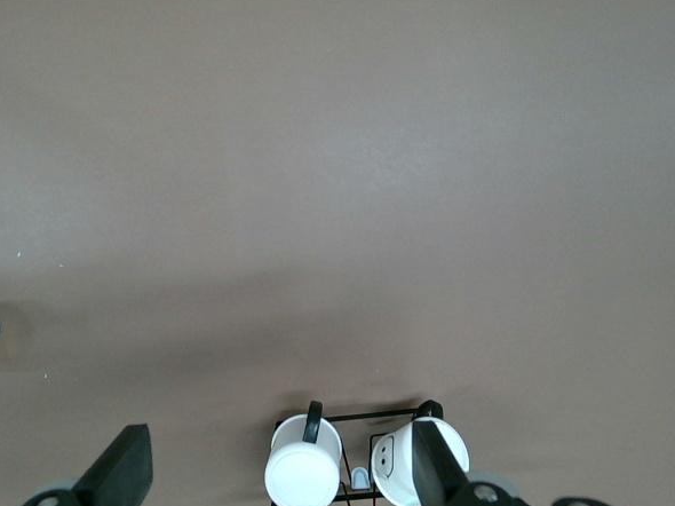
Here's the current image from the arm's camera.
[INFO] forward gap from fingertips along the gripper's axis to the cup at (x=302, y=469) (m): 0.33
